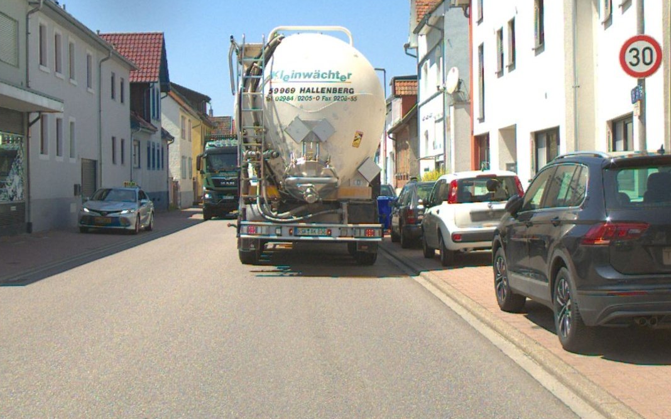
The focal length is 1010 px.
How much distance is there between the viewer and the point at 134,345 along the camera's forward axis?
9.20 metres

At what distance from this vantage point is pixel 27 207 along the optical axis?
97.4 feet

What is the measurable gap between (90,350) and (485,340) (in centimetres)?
365

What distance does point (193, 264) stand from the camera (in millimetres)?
18566

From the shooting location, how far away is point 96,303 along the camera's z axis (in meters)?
12.7

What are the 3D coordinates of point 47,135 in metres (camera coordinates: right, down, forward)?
(-9.23, -2.26, 32.22)

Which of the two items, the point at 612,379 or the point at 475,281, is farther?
the point at 475,281

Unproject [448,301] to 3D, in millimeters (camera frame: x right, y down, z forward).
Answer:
(1412, 1094, 12726)

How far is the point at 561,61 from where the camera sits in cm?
2086

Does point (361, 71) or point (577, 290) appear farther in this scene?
point (361, 71)

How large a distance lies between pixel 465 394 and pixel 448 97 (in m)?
31.3

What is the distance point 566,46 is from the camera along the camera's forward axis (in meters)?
20.4

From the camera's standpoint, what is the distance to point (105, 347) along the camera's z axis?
9.26 m

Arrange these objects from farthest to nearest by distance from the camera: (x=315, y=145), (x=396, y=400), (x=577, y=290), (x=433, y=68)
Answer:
1. (x=433, y=68)
2. (x=315, y=145)
3. (x=577, y=290)
4. (x=396, y=400)

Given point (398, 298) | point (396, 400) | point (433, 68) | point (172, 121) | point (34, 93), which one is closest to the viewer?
point (396, 400)

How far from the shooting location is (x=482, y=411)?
264 inches

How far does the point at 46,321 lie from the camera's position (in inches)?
440

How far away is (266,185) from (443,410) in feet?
31.7

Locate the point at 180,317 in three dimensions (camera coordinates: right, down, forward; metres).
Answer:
(-1.68, 1.11, 11.04)

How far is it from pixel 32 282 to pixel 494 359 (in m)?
9.50

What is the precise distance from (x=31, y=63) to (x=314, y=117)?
1688cm

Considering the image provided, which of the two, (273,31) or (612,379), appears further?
(273,31)

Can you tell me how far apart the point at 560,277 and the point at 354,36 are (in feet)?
26.6
